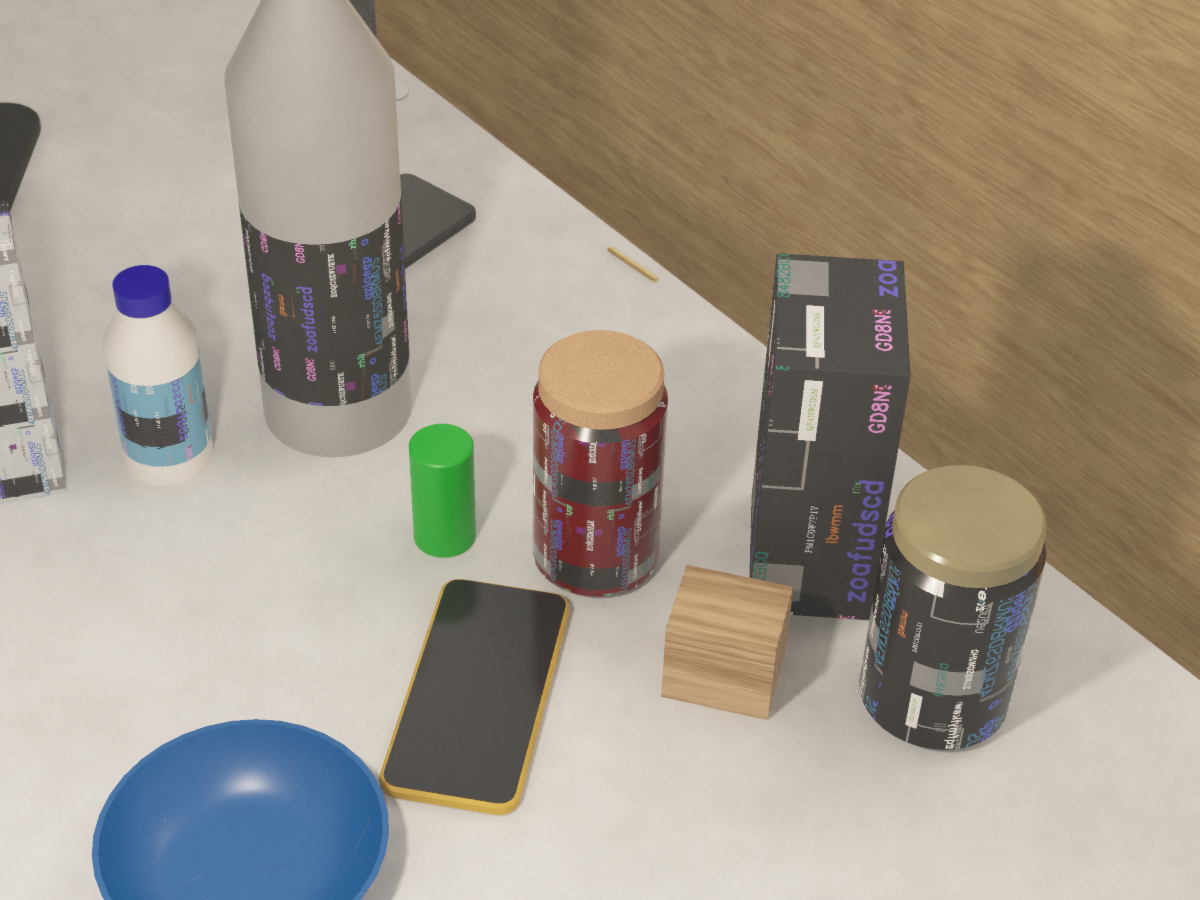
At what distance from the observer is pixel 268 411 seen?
1.196 m

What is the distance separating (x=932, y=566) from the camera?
3.152 ft

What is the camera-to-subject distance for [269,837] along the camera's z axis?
99.2cm

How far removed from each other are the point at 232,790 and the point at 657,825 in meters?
0.209

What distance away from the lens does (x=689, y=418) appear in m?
1.225

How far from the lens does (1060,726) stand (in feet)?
3.474

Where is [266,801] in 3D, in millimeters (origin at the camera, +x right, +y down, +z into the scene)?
(-163, 172, 1006)

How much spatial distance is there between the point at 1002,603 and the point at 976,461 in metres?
0.671

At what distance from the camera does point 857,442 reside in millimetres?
1021

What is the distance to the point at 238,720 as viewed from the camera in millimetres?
1009

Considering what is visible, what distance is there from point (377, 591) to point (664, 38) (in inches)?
29.80

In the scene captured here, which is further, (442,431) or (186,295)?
(186,295)

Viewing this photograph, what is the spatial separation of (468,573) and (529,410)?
138mm

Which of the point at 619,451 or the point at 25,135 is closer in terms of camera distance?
the point at 619,451

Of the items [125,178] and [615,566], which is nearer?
[615,566]

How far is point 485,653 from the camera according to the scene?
1.075 metres

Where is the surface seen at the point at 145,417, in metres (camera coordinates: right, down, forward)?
(-0.252, -0.018, 1.136)

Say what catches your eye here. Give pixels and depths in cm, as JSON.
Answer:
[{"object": "cylinder", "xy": [443, 490], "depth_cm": 109.9}, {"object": "box", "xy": [829, 429], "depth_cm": 101.6}]
